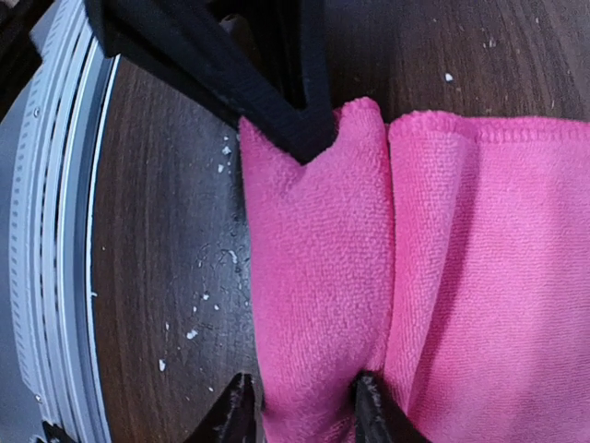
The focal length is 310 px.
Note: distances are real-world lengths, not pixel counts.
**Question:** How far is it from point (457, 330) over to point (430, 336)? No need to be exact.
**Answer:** Point (457, 330) and point (430, 336) are 1 cm apart.

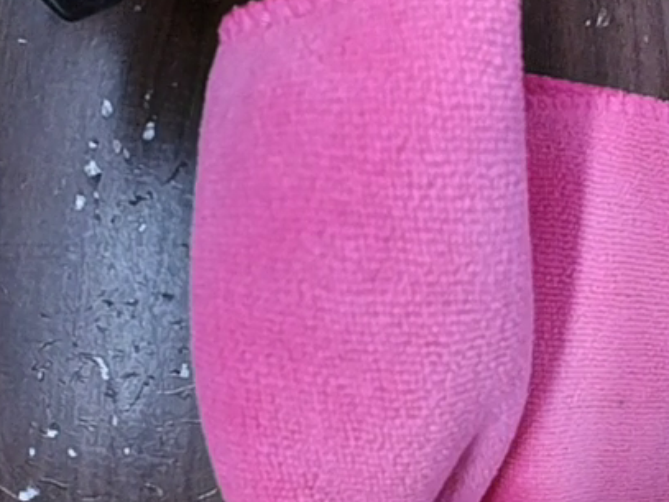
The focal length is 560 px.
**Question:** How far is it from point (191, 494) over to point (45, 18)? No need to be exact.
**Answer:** Point (191, 494) and point (45, 18) are 13 cm apart.

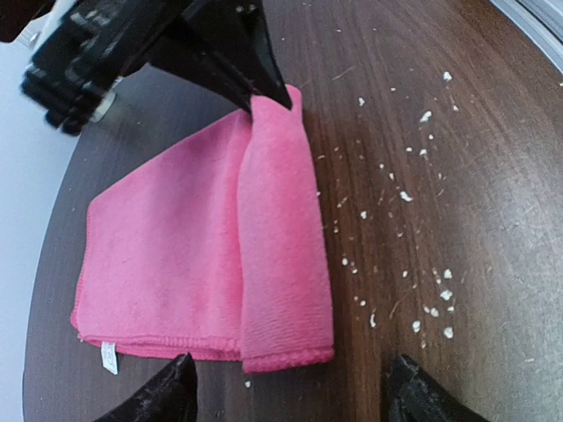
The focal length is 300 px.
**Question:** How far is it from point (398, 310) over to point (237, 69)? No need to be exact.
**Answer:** Point (398, 310) and point (237, 69) are 13 cm apart.

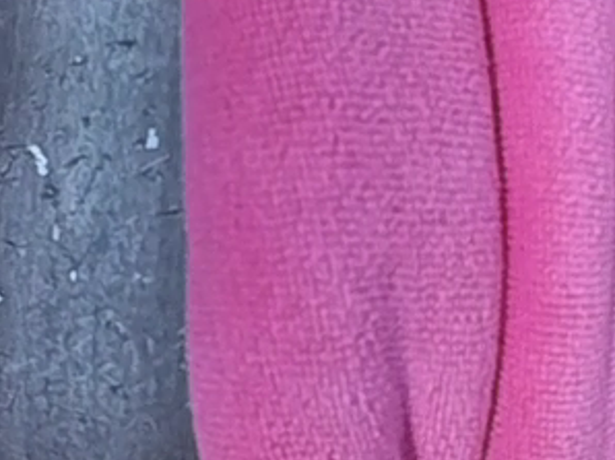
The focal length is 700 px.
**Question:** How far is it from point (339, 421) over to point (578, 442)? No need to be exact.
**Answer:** Point (339, 421) and point (578, 442) are 4 cm apart.

